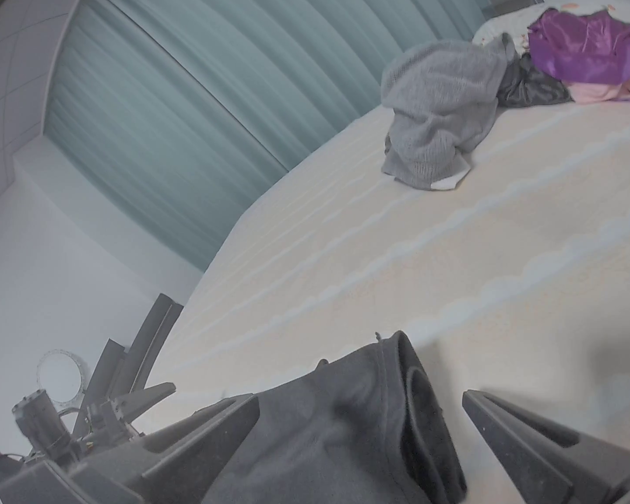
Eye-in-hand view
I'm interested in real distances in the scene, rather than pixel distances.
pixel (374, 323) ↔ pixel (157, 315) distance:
247.7 cm
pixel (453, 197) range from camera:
17.9 cm
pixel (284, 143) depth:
141.6 cm
